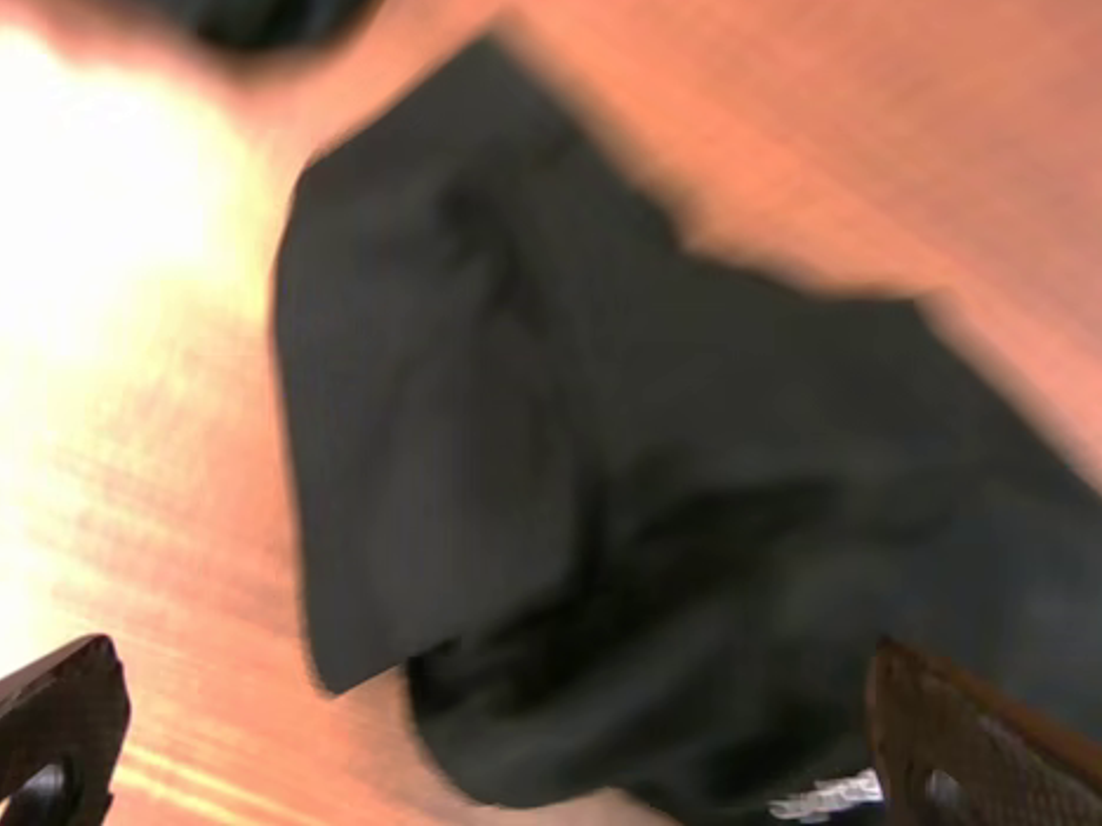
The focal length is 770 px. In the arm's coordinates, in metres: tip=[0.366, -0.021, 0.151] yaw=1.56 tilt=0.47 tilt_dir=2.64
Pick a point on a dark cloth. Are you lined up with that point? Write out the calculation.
Dark cloth: pixel (669, 476)
Spot straight below the gripper: (383, 486)
Gap right in the image ≈ 0.103 m
Gap up in the image ≈ 0.001 m
Image right, in the arm's axes = (cos(yaw), sin(yaw)) = (cos(1.56), sin(1.56)) = (0.011, 1.000)
Image up, in the arm's axes = (-sin(yaw), cos(yaw)) = (-1.000, 0.011)
Move = gap right · image right + gap up · image up = 0.103 · (0.011, 1.000) + 0.001 · (-1.000, 0.011) = (0.000, 0.103) m
New position = tip + move = (0.366, -0.021) + (0.000, 0.103) = (0.366, 0.082) m
Distance to move = √(0.000² + 0.103²) = 0.103 m
Lined up (within 0.02 m)? 0.103 ≥ 0.02, so no
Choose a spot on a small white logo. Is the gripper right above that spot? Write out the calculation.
Small white logo: pixel (837, 794)
Spot straight below the gripper: (383, 486)
Gap right in the image ≈ 0.173 m
Gap up in the image ≈ -0.124 m
Image right, in the arm's axes = (cos(yaw), sin(yaw)) = (cos(1.56), sin(1.56)) = (0.011, 1.000)
Image up, in the arm's axes = (-sin(yaw), cos(yaw)) = (-1.000, 0.011)
Move = gap right · image right + gap up · image up = 0.173 · (0.011, 1.000) + (-0.124) · (-1.000, 0.011) = (0.126, 0.172) m
New position = tip + move = (0.366, -0.021) + (0.126, 0.172) = (0.492, 0.151) m
Distance to move = √(0.126² + 0.172²) = 0.213 m
Lined up (within 0.02 m)? 0.213 ≥ 0.02, so no
